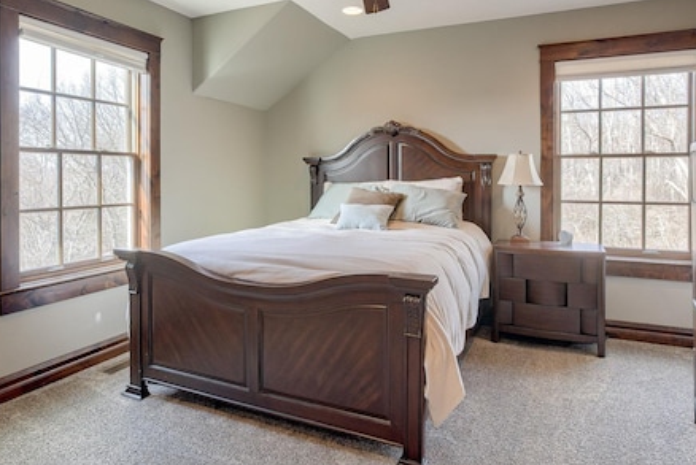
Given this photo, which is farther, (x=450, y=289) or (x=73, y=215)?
(x=73, y=215)

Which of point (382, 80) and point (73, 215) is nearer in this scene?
point (73, 215)

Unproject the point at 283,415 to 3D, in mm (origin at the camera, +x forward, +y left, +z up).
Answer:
(2308, 304, -838)

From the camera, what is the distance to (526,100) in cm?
400

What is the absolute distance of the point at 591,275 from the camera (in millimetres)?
3421

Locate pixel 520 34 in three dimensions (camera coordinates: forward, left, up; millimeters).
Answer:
(3970, -1395, 1624)

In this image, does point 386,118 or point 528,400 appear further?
point 386,118

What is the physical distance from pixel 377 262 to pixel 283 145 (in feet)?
9.33

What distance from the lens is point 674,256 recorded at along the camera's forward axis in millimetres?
3806

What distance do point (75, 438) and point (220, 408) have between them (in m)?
0.67

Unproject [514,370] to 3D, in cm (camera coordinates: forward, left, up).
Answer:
(317, -102, -85)

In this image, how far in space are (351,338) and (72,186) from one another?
2153mm

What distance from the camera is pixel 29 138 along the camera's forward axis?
9.02 ft

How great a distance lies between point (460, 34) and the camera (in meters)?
4.15

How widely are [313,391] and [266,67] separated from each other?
293cm

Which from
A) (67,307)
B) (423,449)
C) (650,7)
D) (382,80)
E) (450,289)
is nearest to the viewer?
(423,449)

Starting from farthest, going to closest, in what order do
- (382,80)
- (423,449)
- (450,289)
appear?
(382,80)
(450,289)
(423,449)

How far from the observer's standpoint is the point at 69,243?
306 cm

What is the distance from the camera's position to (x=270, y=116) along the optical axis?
16.0ft

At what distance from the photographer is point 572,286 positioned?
348 centimetres

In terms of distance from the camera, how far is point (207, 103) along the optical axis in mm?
4086

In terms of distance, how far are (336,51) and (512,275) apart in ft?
8.47

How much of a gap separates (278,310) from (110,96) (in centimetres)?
215
